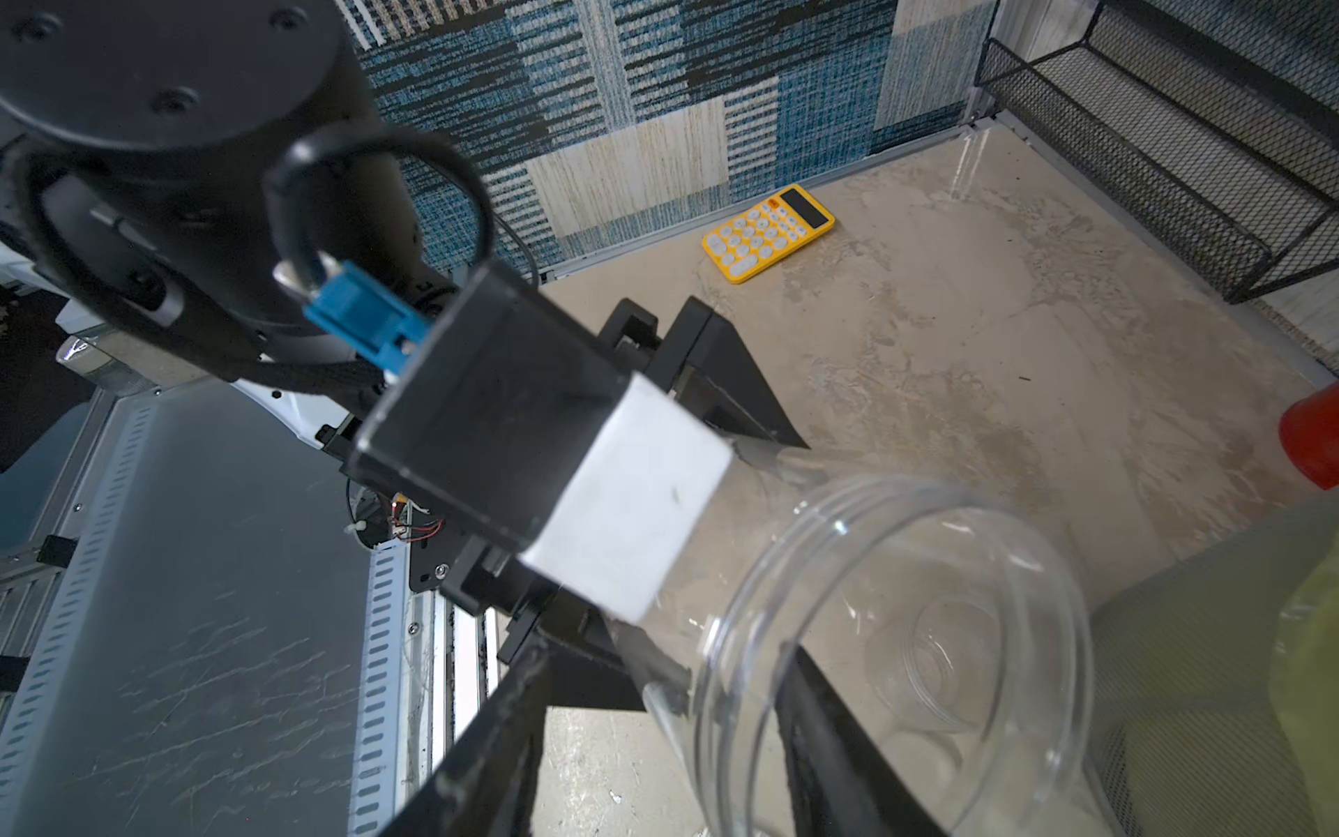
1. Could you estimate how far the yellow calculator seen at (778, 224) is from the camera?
56.5 cm
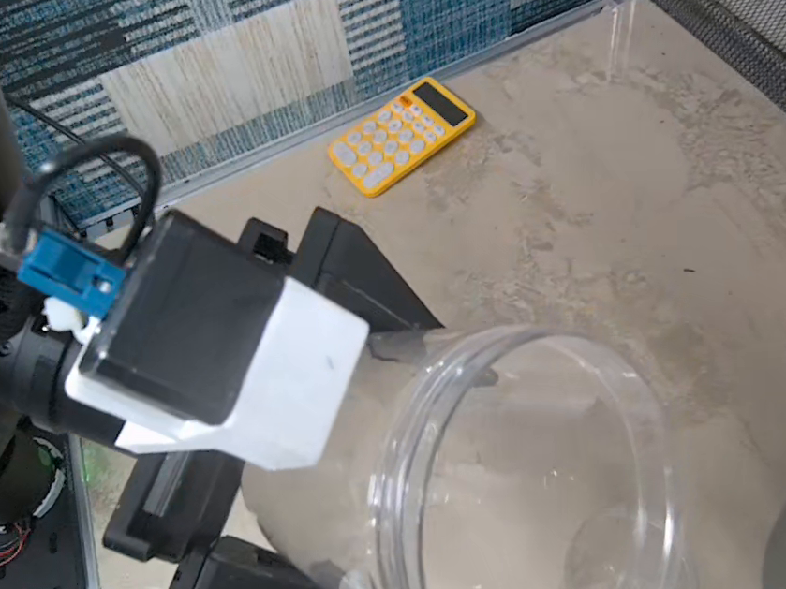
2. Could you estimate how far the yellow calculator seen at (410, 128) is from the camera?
65.1 cm
